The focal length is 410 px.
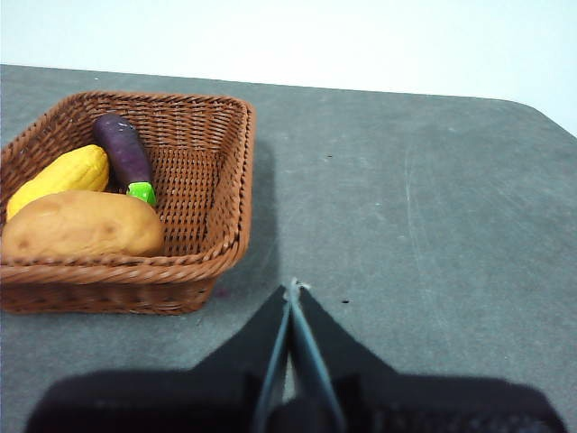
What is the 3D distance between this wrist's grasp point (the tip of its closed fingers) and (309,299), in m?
0.02

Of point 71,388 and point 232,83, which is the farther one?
point 232,83

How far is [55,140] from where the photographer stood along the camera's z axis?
36.6 cm

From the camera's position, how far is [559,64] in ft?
2.25

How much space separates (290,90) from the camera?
0.69 metres

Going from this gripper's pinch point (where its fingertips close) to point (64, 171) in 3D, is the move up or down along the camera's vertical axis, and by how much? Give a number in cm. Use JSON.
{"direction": "up", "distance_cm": 5.9}

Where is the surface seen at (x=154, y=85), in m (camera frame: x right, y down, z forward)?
(-0.228, -0.211, 0.661)

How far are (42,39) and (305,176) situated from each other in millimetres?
543

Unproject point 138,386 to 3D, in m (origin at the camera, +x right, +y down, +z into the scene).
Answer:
(-0.021, 0.023, 0.054)

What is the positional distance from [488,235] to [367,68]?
42.7 cm

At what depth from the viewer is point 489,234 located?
1.248ft

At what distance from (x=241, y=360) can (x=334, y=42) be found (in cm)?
68.1

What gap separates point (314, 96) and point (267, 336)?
0.63m

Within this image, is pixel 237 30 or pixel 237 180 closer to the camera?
pixel 237 180

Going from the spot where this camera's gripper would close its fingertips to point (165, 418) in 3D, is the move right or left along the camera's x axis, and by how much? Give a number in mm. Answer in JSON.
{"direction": "left", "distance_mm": 17}

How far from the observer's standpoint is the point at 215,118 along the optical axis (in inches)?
17.43

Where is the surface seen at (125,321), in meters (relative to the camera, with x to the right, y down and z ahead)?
(-0.111, 0.070, 0.267)

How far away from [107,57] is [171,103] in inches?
13.75

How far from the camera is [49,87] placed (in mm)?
617

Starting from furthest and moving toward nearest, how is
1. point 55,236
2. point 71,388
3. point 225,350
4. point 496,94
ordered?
point 496,94 > point 55,236 > point 225,350 > point 71,388

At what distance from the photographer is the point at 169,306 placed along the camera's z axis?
261 mm

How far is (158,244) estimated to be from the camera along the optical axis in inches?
10.22

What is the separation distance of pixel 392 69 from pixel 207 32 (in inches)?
12.48

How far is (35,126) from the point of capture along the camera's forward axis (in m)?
0.35

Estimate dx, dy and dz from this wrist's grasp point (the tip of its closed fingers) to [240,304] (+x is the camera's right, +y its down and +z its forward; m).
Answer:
(-0.039, 0.037, 0.154)

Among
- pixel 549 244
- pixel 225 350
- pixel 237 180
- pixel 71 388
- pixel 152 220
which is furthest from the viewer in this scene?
pixel 549 244

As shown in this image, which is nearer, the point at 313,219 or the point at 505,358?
the point at 505,358
